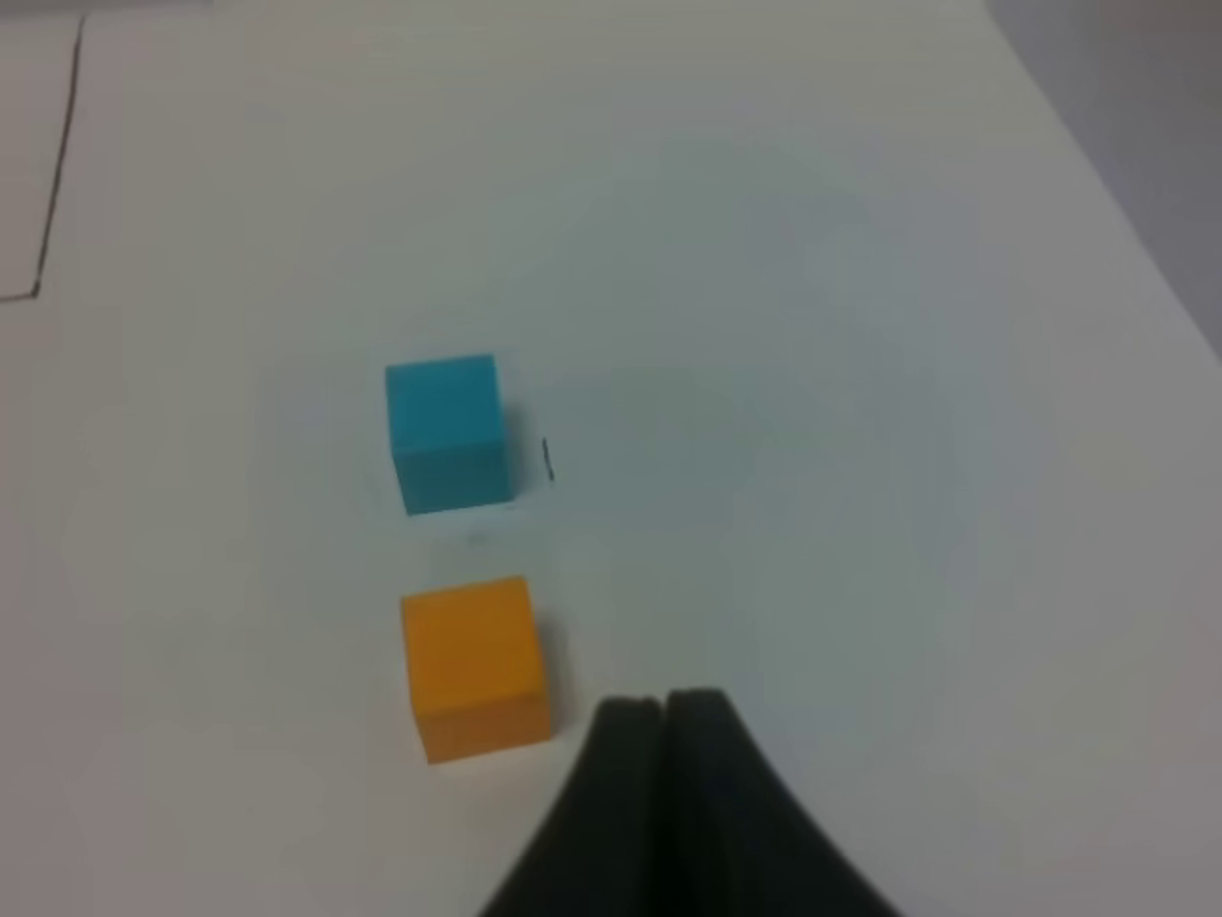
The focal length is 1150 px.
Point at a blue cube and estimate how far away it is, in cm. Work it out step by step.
Location: (443, 402)
Opposite edges: (439, 362), (456, 506)
Size in pixels = √((456 - 439)² + (506 - 362)²) = 145 px
True size ≈ 5.3 cm
Depth = focal length · true size / size in pixels = 1150 · 5.3 / 145 = 42.0 cm
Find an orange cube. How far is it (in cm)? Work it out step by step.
Location: (478, 679)
Opposite edges: (458, 589), (490, 750)
Size in pixels = √((490 - 458)² + (750 - 589)²) = 164 px
True size ≈ 5.3 cm
Depth = focal length · true size / size in pixels = 1150 · 5.3 / 164 = 37.2 cm
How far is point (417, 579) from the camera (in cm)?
41.4
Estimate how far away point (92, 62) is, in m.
0.603
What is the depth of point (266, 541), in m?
0.423
